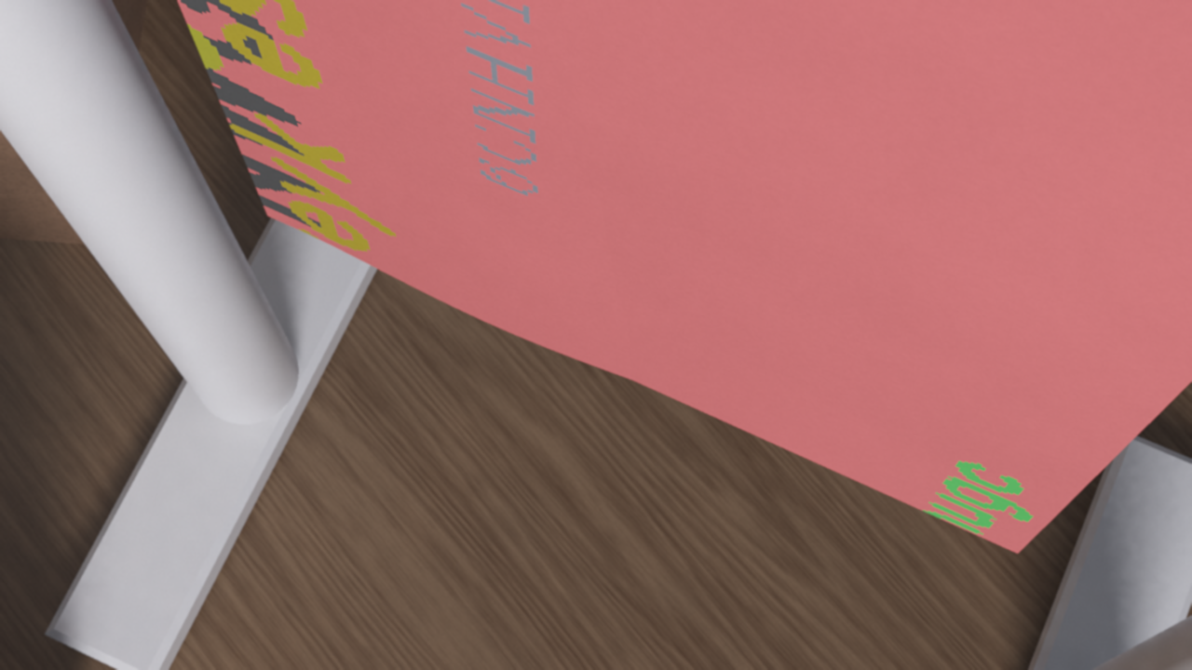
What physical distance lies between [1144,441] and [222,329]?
23.3 centimetres

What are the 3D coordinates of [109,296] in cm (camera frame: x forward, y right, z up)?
(50.5, -13.0, 1.0)

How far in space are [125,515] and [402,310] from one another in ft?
0.294

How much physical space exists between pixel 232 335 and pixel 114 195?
0.294 feet

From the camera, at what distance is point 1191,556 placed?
18.52 inches

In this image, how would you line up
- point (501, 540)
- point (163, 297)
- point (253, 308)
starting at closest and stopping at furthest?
point (163, 297) < point (253, 308) < point (501, 540)

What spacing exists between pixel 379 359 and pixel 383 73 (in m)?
0.300

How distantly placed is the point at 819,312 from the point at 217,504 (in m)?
0.295

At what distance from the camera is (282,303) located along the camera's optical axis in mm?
491

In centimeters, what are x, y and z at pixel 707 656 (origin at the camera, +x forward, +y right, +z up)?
(47.5, 2.8, -8.1)

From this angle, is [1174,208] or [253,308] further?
[253,308]

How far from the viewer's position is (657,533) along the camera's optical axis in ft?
1.590

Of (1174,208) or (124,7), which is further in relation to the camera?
(124,7)

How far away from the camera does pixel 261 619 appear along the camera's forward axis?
1.569ft

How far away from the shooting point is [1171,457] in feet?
1.569

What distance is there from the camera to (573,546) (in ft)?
1.587

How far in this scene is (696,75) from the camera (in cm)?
17.2

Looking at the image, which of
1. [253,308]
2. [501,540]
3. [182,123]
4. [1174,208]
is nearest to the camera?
[1174,208]

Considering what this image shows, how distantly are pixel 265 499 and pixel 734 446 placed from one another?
122 mm

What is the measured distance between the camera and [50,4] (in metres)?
0.275

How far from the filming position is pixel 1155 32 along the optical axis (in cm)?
13.5

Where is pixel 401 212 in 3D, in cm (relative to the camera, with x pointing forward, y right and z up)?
(24.2, -2.5, 1.6)
